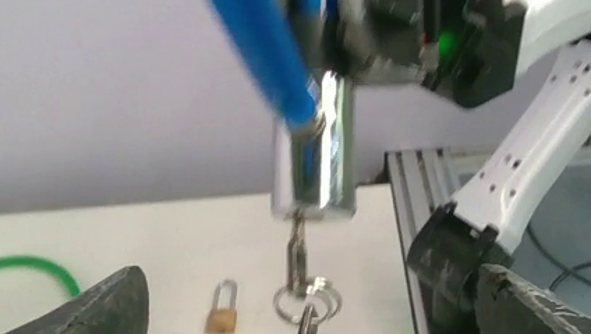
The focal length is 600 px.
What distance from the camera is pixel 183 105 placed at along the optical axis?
820 mm

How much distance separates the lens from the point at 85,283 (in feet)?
2.408

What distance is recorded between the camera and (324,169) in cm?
16.5

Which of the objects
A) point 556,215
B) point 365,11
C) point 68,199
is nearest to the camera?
point 365,11

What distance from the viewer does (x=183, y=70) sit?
2.592 ft

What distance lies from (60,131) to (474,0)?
2.156 ft

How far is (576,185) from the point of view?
76.7 cm

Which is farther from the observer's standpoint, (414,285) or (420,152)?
(420,152)

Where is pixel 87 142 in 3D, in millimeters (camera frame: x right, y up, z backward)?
(-292, 33, -857)

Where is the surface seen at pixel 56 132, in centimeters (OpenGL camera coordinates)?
(-33.0, 4.6, -84.7)

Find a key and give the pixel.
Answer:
[297, 245]

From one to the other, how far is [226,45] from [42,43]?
9.00 inches

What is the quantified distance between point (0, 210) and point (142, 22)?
15.85 inches

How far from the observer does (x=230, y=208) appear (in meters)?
0.818

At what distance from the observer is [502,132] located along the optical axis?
845mm

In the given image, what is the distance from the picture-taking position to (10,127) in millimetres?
841

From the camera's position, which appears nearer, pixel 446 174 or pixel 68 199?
pixel 446 174
